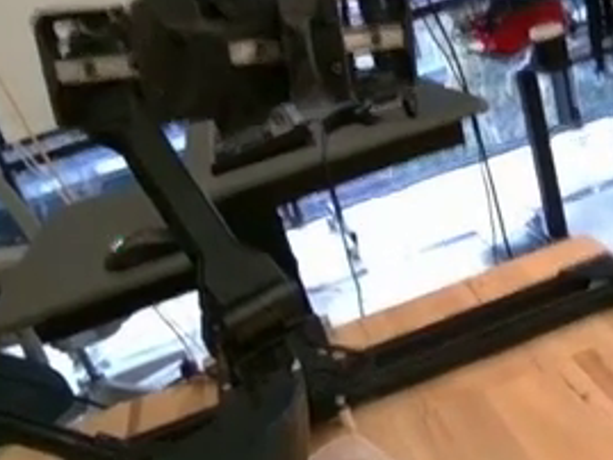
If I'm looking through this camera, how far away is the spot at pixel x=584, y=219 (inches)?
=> 116.4 inches
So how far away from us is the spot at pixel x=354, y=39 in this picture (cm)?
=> 40.0 centimeters
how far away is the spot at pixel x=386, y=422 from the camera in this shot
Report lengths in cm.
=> 67.1 centimeters
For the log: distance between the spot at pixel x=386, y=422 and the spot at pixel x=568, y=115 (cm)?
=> 341.3 centimeters
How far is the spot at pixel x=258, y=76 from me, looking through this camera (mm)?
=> 388 millimeters
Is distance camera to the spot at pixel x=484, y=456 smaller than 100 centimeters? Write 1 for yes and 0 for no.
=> 1
